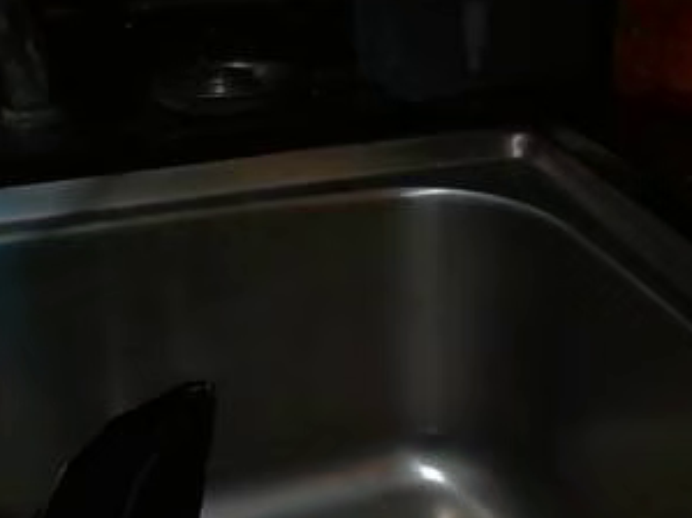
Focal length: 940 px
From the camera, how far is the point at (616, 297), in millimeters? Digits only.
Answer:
399
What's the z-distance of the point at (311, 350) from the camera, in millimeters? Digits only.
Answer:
505
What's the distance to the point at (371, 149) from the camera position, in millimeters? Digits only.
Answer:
499
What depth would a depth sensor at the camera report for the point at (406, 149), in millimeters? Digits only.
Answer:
500
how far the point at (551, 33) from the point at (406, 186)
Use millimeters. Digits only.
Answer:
125
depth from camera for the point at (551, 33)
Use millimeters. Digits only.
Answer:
521
